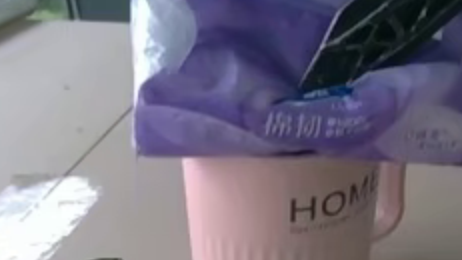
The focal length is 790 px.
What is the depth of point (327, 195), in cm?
28.5
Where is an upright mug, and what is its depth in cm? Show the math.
Location: (289, 251)
Endpoints: (190, 253), (370, 250)
Apparent size = √((370 - 190)² + (253 - 250)²) = 180 px
Actual size ≈ 7.2 cm
Depth = focal length · actual size / apparent size = 790 · 7.2 / 180 = 31.6 cm
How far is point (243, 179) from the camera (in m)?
0.27
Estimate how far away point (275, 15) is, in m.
0.26
